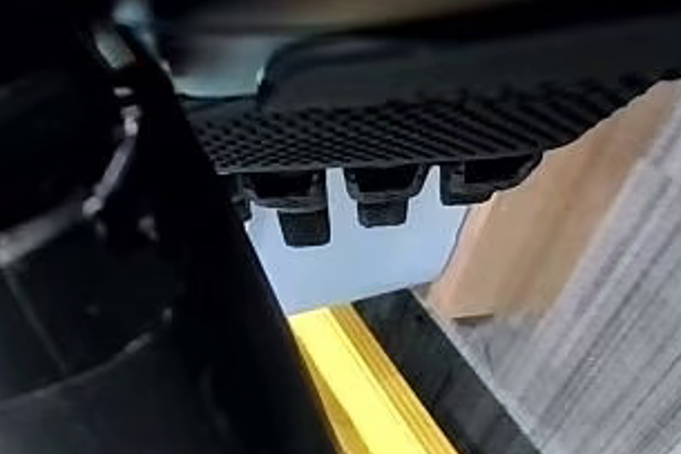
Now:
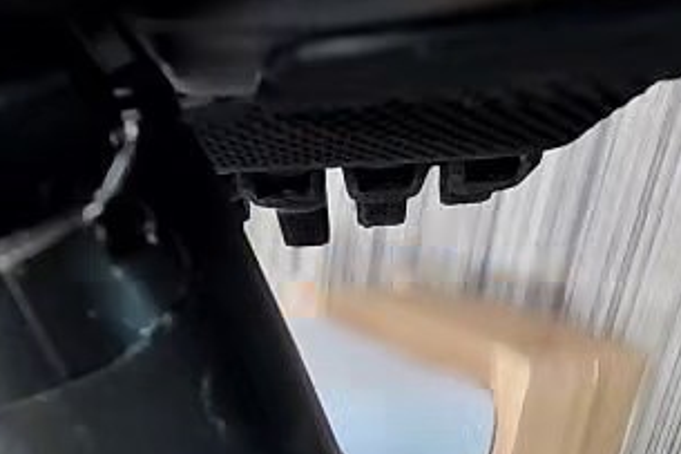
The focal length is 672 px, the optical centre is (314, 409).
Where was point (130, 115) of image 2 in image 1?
on the gripper
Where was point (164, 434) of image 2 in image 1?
on the gripper
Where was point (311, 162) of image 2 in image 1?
on the gripper
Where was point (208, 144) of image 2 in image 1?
on the gripper
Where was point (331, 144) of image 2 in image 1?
on the gripper
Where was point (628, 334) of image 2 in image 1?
out of view
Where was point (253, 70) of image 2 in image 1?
on the gripper
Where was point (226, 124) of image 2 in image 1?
on the gripper
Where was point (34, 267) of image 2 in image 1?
on the gripper
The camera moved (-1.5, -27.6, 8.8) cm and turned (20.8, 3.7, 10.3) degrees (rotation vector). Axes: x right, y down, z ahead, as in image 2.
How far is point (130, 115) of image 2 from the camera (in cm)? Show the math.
Match in image 1: it moves with the camera, so can't triangulate
Depth by eye ≈ 5.5 cm
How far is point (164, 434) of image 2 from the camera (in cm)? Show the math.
Match in image 1: it moves with the camera, so can't triangulate
Depth by eye ≈ 6.4 cm
